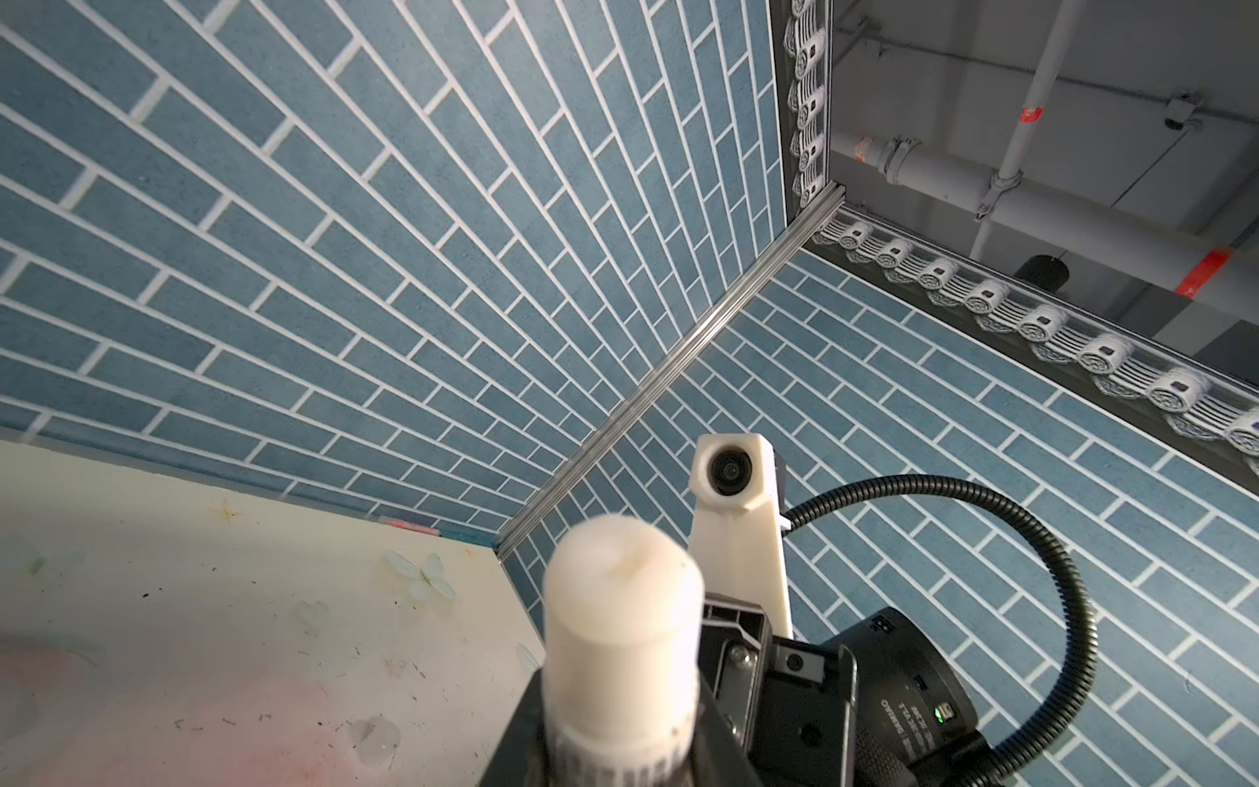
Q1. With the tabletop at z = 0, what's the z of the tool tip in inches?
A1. 13.2 inches

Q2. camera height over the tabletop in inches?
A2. 14.9 inches

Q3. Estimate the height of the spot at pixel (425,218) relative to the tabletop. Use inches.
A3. 13.8 inches

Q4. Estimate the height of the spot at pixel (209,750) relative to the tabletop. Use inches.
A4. 0.0 inches

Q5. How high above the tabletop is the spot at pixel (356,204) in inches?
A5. 12.4 inches

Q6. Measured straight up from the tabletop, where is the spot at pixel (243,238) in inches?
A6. 9.0 inches

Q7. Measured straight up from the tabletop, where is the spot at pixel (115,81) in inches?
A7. 10.7 inches

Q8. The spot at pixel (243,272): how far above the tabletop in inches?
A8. 8.0 inches

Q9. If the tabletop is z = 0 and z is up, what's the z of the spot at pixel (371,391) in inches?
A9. 6.1 inches

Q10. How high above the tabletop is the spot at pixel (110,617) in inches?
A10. 0.0 inches

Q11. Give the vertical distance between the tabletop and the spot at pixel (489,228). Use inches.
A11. 15.5 inches

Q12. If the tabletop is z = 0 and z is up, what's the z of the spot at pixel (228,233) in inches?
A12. 8.9 inches

